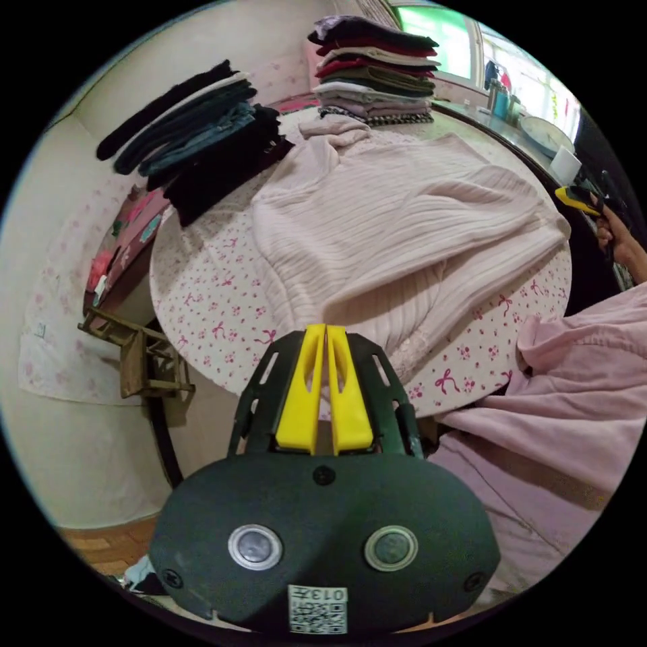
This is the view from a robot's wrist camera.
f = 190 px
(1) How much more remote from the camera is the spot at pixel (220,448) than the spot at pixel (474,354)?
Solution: The spot at pixel (220,448) sits deeper in the scene than the spot at pixel (474,354), by 79.2 centimetres.
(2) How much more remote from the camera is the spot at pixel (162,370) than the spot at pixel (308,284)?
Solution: The spot at pixel (162,370) sits deeper in the scene than the spot at pixel (308,284), by 98.6 centimetres.
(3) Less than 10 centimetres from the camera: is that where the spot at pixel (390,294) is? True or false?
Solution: False.
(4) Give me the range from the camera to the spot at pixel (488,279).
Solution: From the lens, the spot at pixel (488,279) is about 18.0 centimetres away.
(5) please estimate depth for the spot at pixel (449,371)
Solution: The spot at pixel (449,371) appears at a camera distance of 19.6 centimetres.
